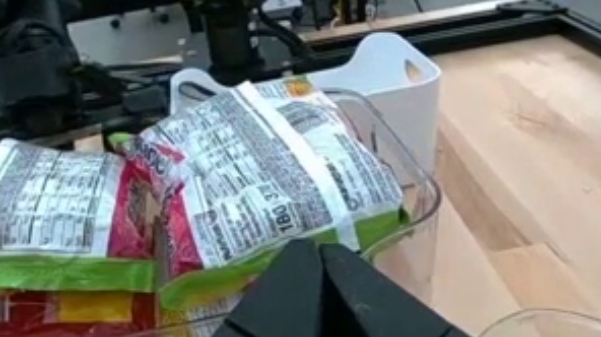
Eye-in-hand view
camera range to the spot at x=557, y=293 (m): 0.377
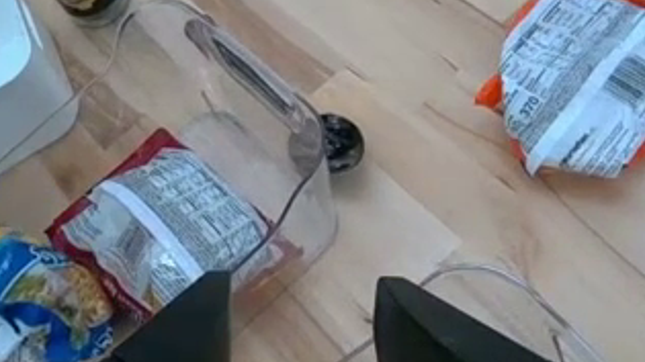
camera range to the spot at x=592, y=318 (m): 0.377
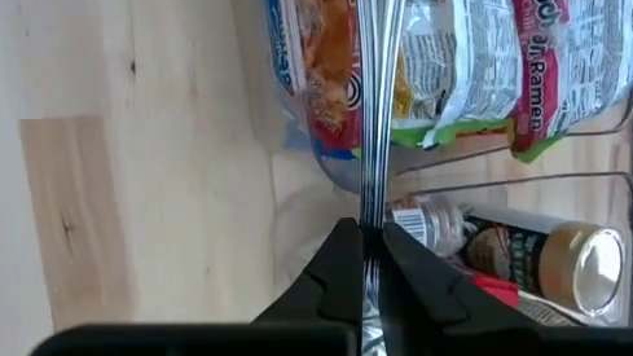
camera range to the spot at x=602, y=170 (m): 0.453
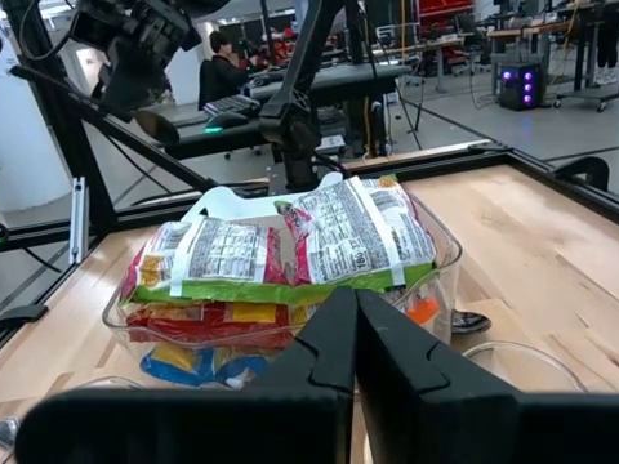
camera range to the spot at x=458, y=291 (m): 0.423
